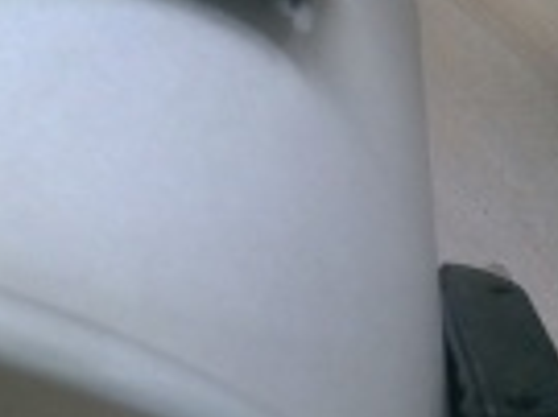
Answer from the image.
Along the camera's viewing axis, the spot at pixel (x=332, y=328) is 7.0 cm out.
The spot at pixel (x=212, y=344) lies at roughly 6.1 cm from the camera.
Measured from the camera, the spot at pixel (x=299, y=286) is 7.0 cm away.
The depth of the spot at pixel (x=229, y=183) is 7.3 cm.
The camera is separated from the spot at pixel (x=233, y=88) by 8.2 cm.
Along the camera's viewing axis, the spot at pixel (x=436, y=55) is 21.5 cm out.
